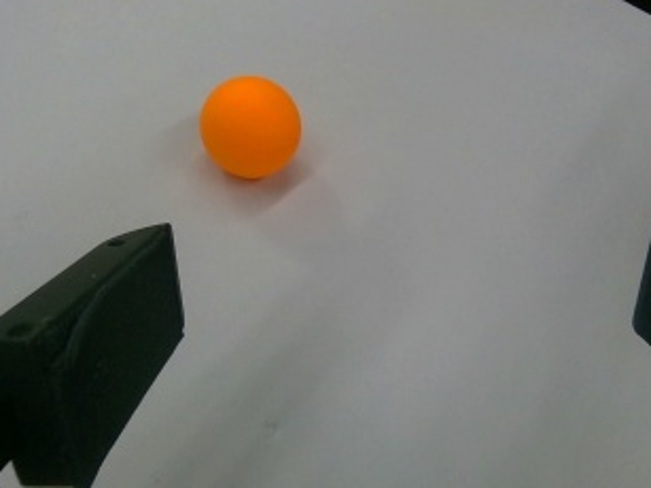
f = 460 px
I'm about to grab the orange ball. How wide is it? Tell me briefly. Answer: Edge to edge, the orange ball spans 0.039 m.
